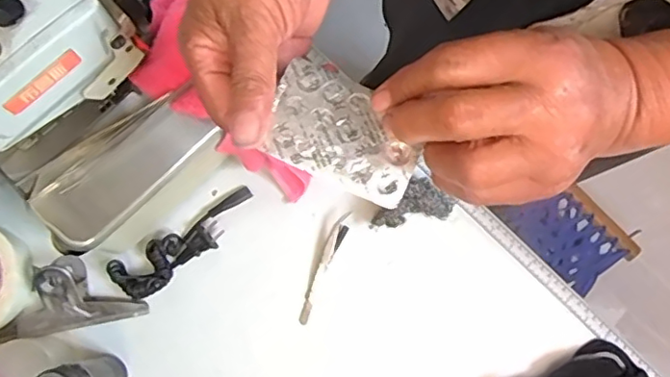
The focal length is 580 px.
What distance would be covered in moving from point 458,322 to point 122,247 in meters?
0.341

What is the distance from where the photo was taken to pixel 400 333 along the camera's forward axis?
0.587 m

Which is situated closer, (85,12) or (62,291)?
(85,12)

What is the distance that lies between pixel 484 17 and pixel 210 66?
245mm

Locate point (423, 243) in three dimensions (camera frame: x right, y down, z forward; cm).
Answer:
(9.0, 5.6, 59.6)

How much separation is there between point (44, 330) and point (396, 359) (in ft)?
1.125

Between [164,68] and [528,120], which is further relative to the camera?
[164,68]

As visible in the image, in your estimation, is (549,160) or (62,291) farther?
(62,291)

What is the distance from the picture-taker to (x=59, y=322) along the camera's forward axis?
566mm

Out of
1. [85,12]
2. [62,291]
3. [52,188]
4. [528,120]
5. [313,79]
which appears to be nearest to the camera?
[528,120]

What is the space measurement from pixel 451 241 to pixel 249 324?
220 mm

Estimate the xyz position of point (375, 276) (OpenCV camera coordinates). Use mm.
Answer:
(41, 89, 591)

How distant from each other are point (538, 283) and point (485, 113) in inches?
15.12

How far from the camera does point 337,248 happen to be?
0.583 meters

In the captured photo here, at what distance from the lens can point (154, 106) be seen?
0.500m

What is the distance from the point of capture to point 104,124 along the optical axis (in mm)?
502

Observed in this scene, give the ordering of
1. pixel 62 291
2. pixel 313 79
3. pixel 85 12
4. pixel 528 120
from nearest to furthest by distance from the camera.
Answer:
pixel 528 120
pixel 313 79
pixel 85 12
pixel 62 291

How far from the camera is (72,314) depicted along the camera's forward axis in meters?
0.568

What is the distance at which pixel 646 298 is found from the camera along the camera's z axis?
1426 mm

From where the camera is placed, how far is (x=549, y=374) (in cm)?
55.8

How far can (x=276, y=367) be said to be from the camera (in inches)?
22.59

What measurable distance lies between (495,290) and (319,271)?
0.179m

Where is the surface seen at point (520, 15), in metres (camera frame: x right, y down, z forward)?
(0.137, -0.128, 0.432)
